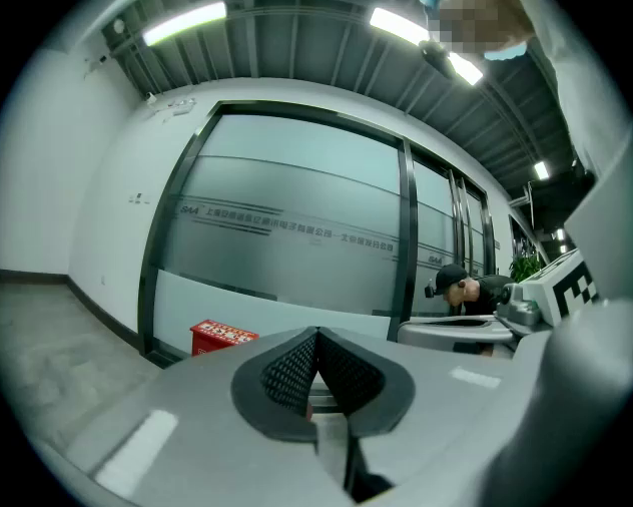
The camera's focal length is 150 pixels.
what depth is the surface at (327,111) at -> 36.8in.
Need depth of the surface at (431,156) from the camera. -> 43.0in.
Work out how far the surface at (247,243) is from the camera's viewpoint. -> 35.5in.
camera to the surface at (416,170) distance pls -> 40.7in.
